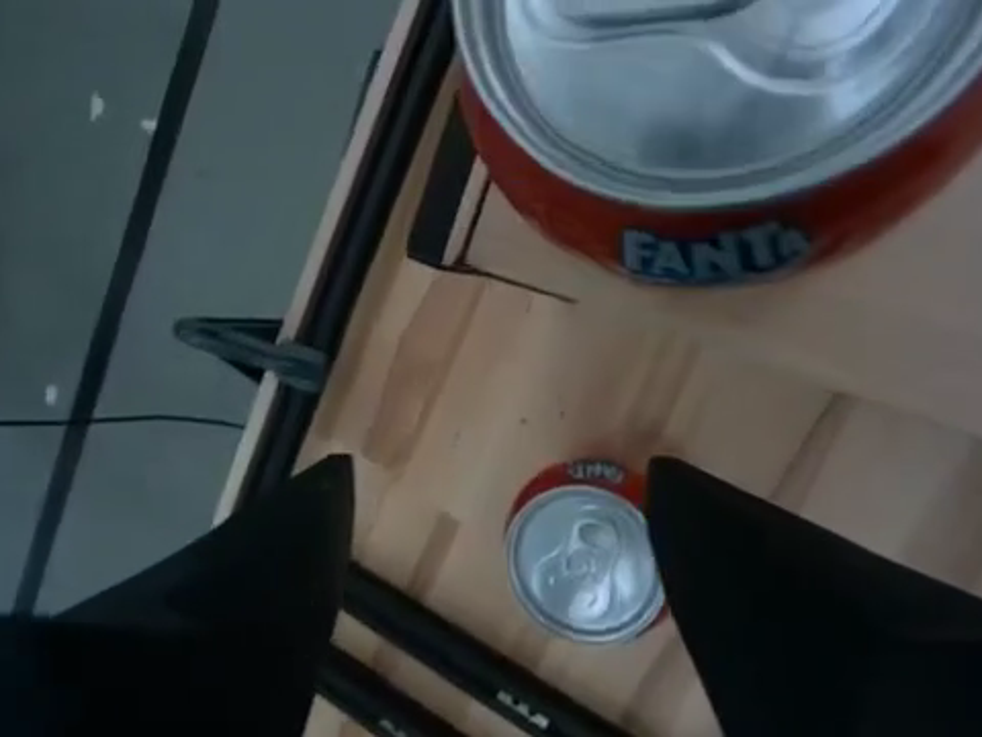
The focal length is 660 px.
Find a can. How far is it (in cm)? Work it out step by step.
Pixel: (586, 576)
Opposite edges: (564, 463), (597, 642)
Apparent span = √((597 − 564)² + (642 − 463)²) = 182 px
Actual span ≈ 6.0 cm
Distance from the camera = focal length × actual span / apparent span = 660 × 6.0 / 182 = 21.8 cm
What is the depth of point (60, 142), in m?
1.57
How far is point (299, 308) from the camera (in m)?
0.38
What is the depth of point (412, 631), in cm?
36.8
